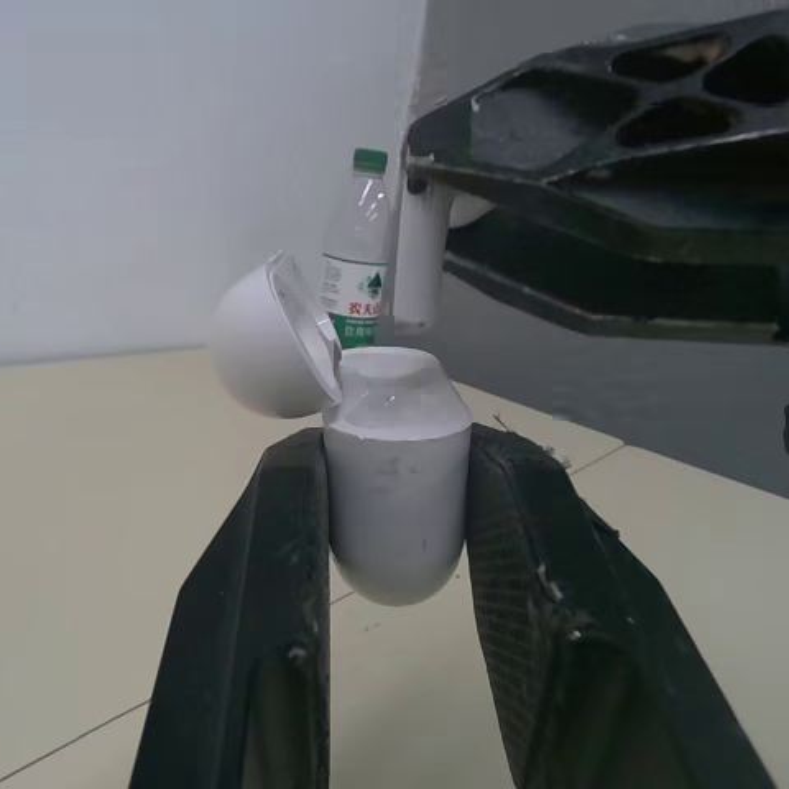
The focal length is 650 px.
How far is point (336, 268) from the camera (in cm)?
61.3
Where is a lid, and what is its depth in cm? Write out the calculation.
Position in the image: (273, 341)
Edge pixels: (235, 283), (314, 413)
Span in pixels = √((314 - 235)² + (413 - 283)²) = 152 px
Physical span ≈ 2.0 cm
Distance = focal length × physical span / span in pixels = 650 × 2.0 / 152 = 8.6 cm
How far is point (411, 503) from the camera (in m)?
0.084
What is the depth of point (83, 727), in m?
0.221
